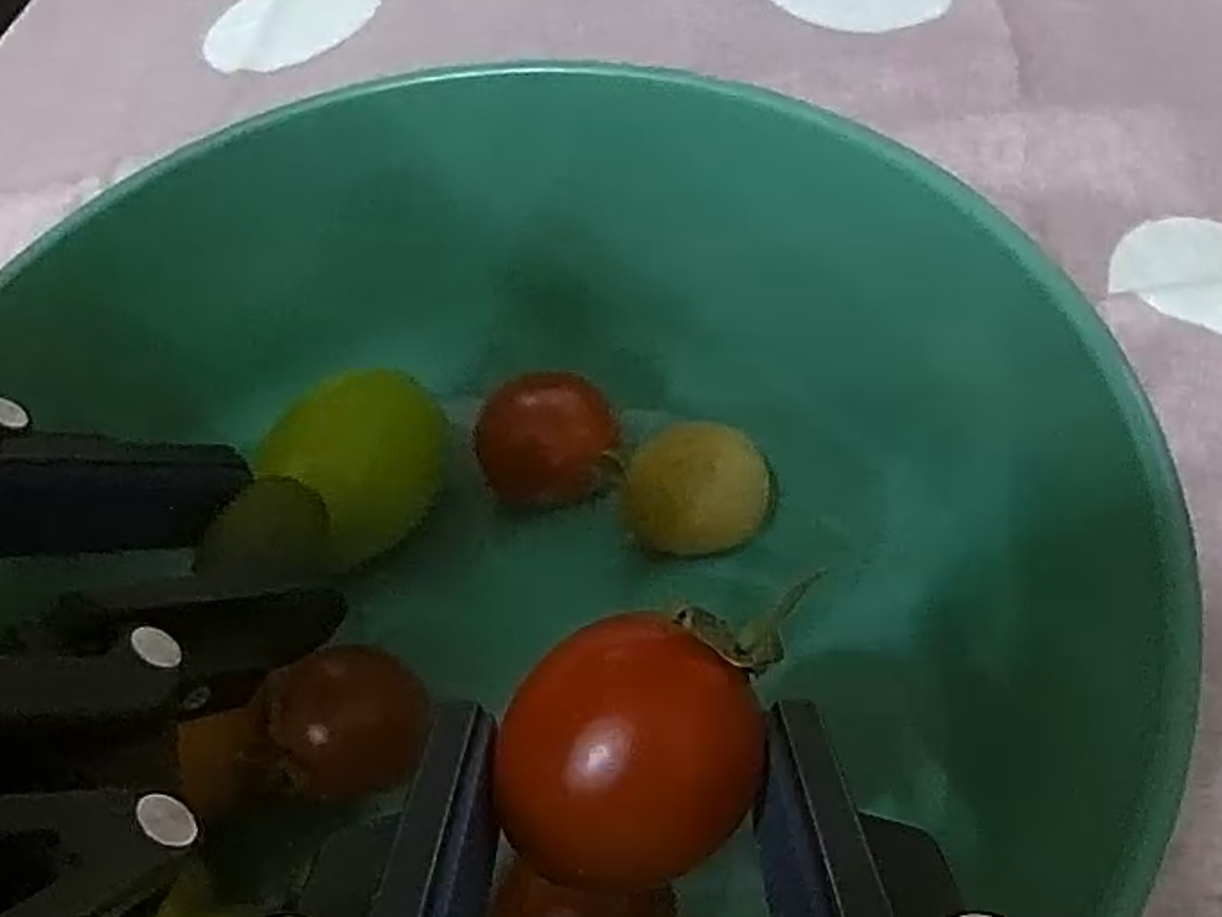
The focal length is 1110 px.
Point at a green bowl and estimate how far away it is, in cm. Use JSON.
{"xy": [717, 252], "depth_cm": 20.9}
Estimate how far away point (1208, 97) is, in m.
0.314
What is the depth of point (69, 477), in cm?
14.3
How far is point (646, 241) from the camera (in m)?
0.214
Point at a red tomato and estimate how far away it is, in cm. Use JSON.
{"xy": [628, 756], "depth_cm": 10.2}
